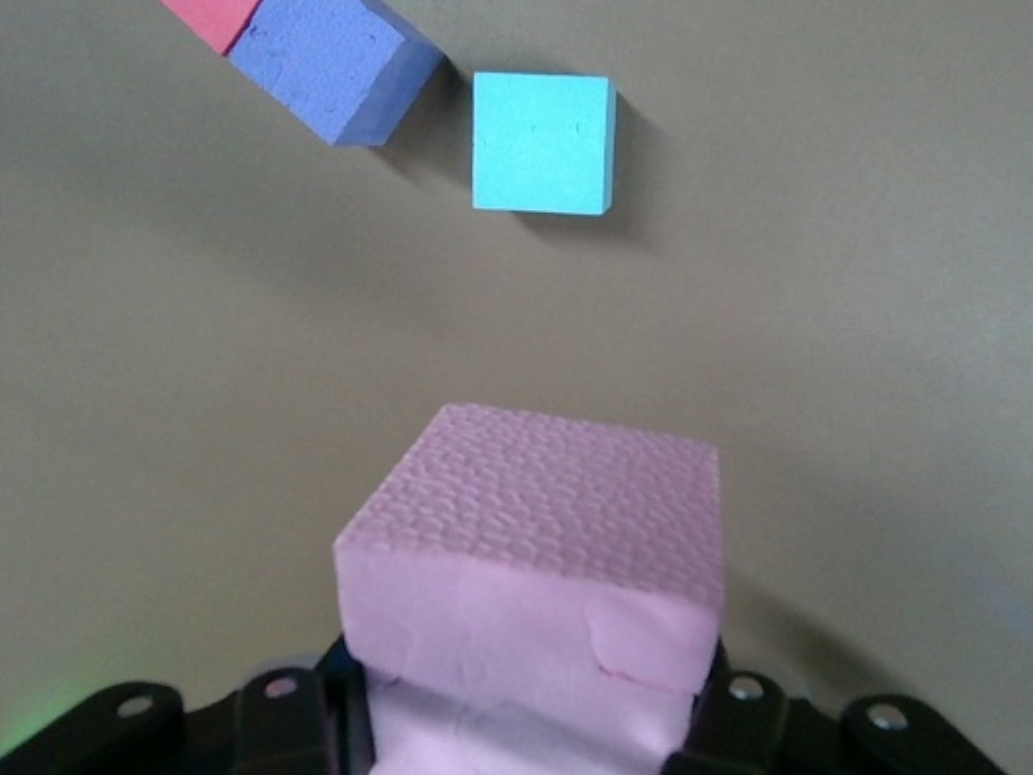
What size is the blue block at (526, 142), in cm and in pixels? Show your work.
Physical span ≈ 6.1 cm
Edges: (474, 141), (612, 146)
Span in the image = sqrt((612 - 474)^2 + (146 - 141)^2) = 138 px
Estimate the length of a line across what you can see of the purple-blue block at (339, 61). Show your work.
Physical span ≈ 8.0 cm
Edges: (258, 7), (408, 107)
Span in the image = sqrt((408 - 258)^2 + (107 - 7)^2) = 180 px
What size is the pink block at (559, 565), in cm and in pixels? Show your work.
Physical span ≈ 5.7 cm
Edges: (369, 502), (719, 618)
Span in the image = sqrt((719 - 369)^2 + (618 - 502)^2) = 369 px
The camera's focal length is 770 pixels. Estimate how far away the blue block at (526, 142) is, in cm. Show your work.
Depth = focal length * physical span / span in the image = 770 * 6.1 / 138 = 34.0 cm
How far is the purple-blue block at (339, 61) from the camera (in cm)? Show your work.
Depth = focal length * physical span / span in the image = 770 * 8.0 / 180 = 34.2 cm
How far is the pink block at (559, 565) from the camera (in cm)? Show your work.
Depth = focal length * physical span / span in the image = 770 * 5.7 / 369 = 11.9 cm
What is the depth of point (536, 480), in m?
0.13
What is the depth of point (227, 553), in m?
0.47
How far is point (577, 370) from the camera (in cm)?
42.4
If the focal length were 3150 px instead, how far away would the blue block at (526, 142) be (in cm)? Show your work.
Depth = focal length * physical span / span in the image = 3150 * 6.1 / 138 = 139.2 cm
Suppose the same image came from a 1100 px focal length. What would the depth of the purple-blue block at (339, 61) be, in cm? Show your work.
Depth = focal length * physical span / span in the image = 1100 * 8.0 / 180 = 48.9 cm
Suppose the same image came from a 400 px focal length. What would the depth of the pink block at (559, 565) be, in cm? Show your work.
Depth = focal length * physical span / span in the image = 400 * 5.7 / 369 = 6.2 cm
